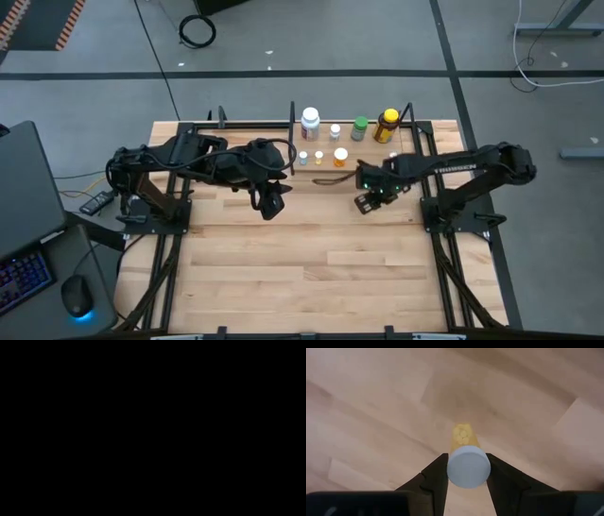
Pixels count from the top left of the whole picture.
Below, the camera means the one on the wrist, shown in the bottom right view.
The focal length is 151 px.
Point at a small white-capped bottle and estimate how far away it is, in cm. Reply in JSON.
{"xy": [466, 460], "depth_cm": 8.9}
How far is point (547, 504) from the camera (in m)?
0.045
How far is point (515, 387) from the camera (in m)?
0.167
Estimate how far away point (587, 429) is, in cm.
17.2
